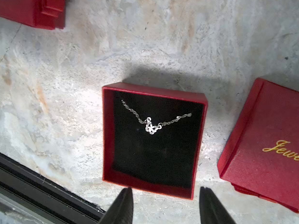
> Which way should you move, and how far in each direction, so you point directly at the lid located at (297,147) in mm? Number only. Count right and up as positive.
[101, 7]
> How far does the arm still need to advance before the fingertips are even with the lid located at (297,147) in mm? Number only.
35
> How much further along its pointing direction must the tool tip go to reach the level of the open jewelry box located at (107,138) in mm? Number only.
58
> gripper axis vs the open jewelry box located at (107,138): inside 30 millimeters?
No
